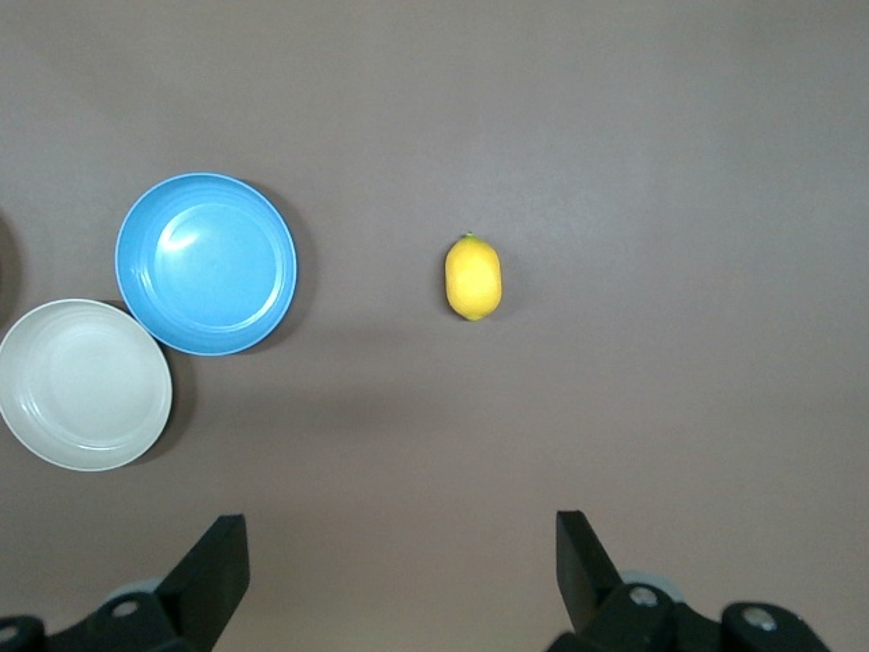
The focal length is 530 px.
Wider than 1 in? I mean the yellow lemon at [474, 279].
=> Yes
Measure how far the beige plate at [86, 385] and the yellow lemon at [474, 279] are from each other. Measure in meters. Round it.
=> 0.46 m
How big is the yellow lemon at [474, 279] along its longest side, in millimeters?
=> 91 mm
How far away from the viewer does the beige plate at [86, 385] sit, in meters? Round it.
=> 0.59 m
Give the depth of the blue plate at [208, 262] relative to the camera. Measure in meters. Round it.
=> 0.58 m
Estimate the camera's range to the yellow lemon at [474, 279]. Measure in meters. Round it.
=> 0.53 m
